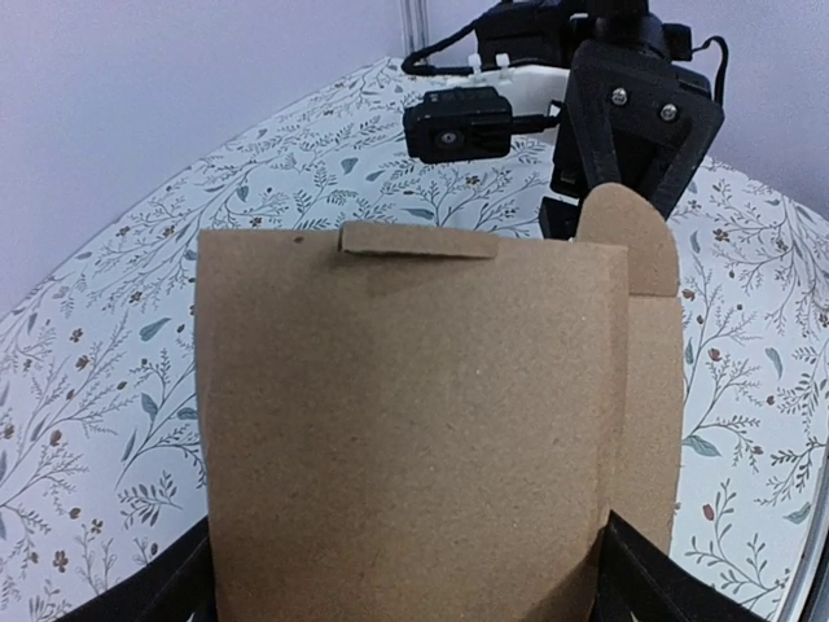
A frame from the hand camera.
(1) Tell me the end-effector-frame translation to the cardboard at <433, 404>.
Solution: That's 0.4cm to the right, 3.9cm up and 0.1cm back.
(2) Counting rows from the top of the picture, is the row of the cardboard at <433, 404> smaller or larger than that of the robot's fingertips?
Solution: The row number is smaller for the cardboard at <433, 404>.
